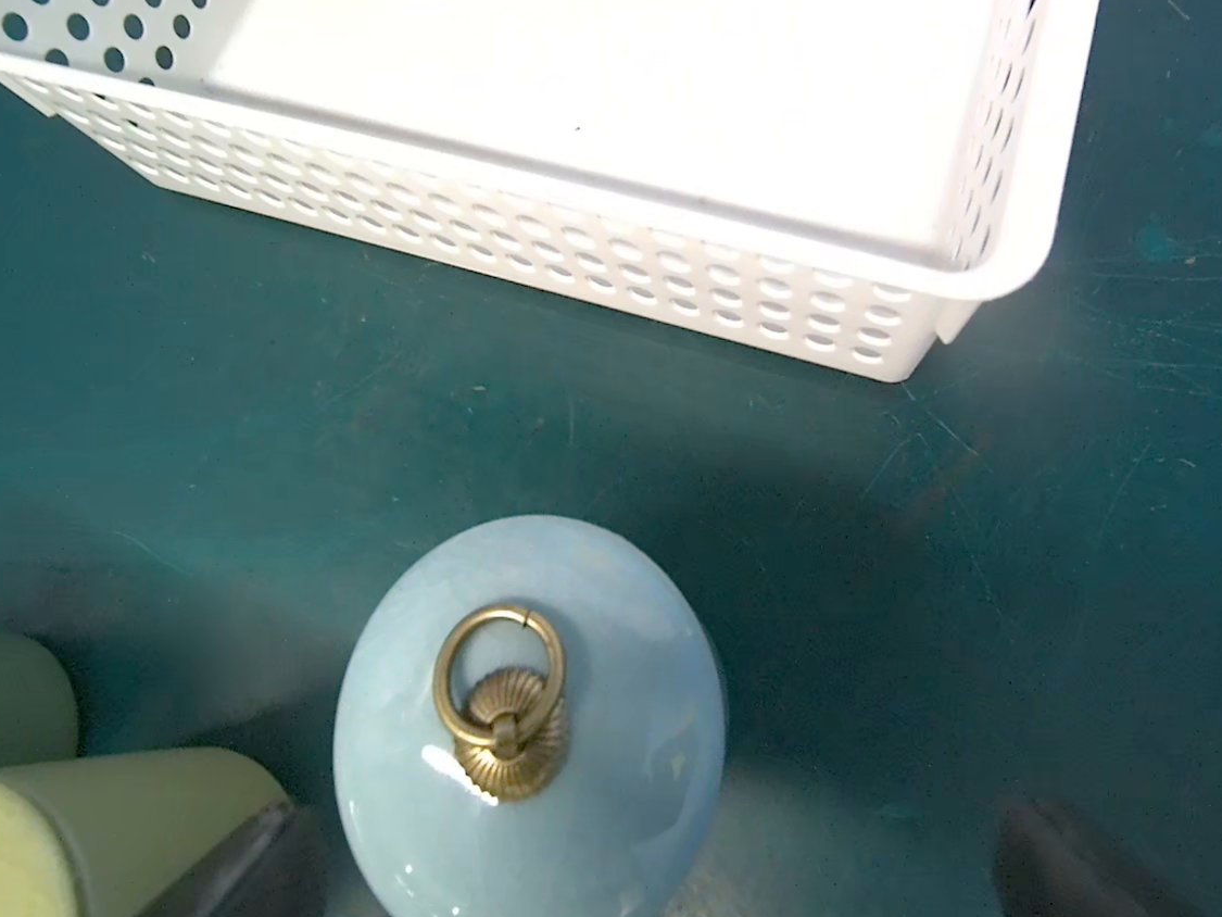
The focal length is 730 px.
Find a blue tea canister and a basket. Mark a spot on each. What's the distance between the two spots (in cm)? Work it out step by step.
Blue tea canister: at (533, 695), depth ≈ 14.0 cm
Basket: at (729, 125), depth ≈ 28.6 cm
Difference across the image ≈ 17.0 cm
Depth difference = 28.6 − 14.0 = 14.6 cm
Distance = √(difference across the image² + depth difference²) = √(17.0² + 14.6²) = 22.4 cm
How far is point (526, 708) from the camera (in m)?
0.139
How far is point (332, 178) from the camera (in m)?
0.236
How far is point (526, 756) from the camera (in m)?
0.137
